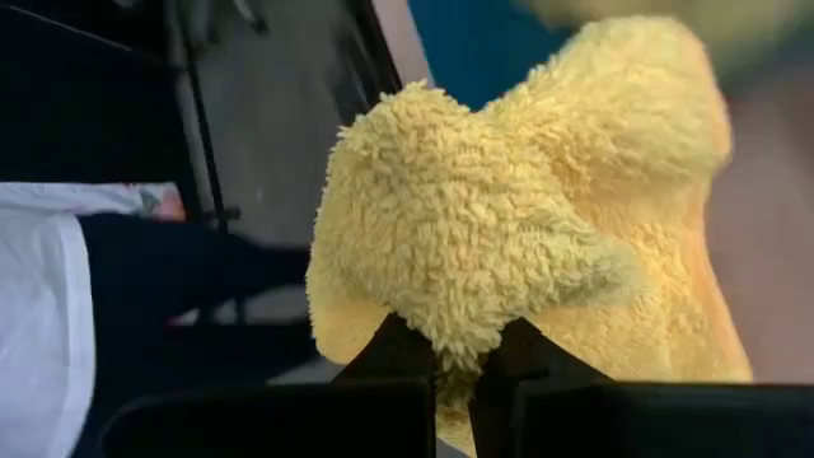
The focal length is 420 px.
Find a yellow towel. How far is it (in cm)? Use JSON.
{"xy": [513, 210], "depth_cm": 8.3}
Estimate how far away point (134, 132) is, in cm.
191.2
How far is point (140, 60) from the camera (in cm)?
207.0
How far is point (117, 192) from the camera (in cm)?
167.2
